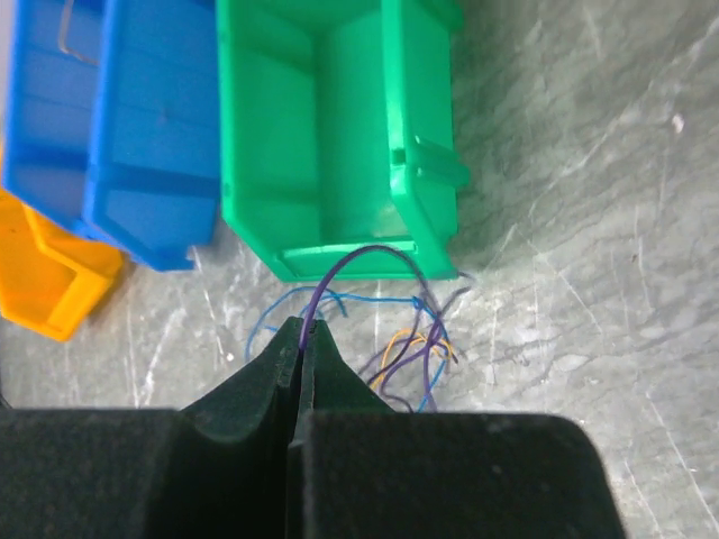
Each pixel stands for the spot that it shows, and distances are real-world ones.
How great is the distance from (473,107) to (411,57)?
69 millimetres

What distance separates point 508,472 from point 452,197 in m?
0.240

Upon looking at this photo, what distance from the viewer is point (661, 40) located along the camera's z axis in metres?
0.231

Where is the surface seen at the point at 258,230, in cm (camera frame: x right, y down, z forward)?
(-6.0, -2.3, 28.8)

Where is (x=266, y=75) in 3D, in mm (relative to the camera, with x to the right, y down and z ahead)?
(-57, -120, 296)

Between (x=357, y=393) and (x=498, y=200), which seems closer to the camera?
(x=357, y=393)

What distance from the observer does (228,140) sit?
27.3cm

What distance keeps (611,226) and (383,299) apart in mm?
134

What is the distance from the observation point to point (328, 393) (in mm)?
85

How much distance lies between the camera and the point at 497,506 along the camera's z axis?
0.030 meters

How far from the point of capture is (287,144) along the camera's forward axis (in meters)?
0.310

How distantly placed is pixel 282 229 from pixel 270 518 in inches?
9.96

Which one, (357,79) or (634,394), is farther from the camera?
(357,79)

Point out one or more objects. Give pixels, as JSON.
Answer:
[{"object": "purple strand", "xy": [378, 248]}]

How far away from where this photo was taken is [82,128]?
409mm

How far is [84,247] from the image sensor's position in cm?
44.3

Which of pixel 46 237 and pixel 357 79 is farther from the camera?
pixel 46 237

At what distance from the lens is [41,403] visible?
0.591 meters
